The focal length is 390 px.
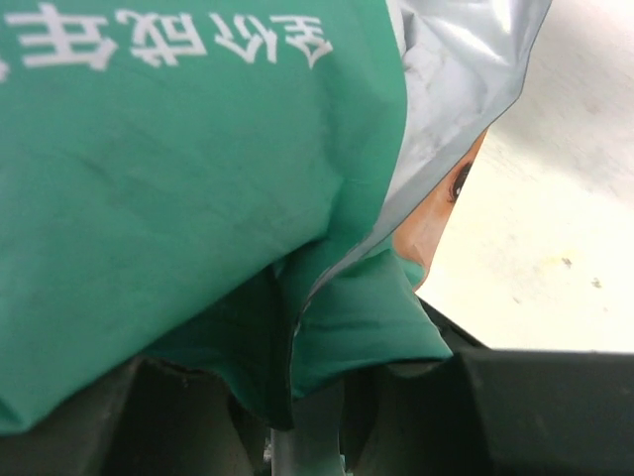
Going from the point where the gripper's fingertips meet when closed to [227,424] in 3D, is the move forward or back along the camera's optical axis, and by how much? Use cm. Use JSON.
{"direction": "back", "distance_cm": 9.2}

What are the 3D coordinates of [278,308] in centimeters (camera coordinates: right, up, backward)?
(-0.8, -1.5, -8.2)

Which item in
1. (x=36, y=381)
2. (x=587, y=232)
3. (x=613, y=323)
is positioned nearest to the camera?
(x=36, y=381)

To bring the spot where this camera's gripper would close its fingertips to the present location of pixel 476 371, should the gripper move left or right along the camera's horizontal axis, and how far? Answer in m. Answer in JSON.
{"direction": "right", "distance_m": 0.016}

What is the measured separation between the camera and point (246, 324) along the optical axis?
0.091 metres

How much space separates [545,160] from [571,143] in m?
0.017

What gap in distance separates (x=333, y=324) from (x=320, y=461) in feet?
0.139

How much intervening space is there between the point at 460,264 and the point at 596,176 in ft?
0.369

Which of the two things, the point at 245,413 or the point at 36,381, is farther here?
the point at 245,413

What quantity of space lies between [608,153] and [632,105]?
2.8 cm

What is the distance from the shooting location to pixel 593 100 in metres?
0.223

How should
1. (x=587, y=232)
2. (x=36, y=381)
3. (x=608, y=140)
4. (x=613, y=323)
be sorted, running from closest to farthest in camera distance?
(x=36, y=381), (x=608, y=140), (x=587, y=232), (x=613, y=323)

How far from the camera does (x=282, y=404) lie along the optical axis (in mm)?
81

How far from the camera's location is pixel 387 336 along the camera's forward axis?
0.077 m

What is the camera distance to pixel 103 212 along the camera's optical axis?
51mm

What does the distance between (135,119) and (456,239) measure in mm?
289

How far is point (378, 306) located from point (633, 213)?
24.7 cm

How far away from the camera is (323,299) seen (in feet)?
0.273

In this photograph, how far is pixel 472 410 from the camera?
0.032 metres

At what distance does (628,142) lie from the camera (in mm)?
225

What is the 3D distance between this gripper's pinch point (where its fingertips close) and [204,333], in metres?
0.072

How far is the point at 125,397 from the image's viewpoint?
0.109ft

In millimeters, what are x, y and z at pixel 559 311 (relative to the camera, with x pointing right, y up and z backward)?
(187, -57, -295)

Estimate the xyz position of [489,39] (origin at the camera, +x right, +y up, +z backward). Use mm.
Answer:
(61, 69, -135)

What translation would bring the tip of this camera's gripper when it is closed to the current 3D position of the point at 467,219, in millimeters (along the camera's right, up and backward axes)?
(118, 32, -145)

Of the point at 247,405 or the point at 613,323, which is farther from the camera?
the point at 613,323
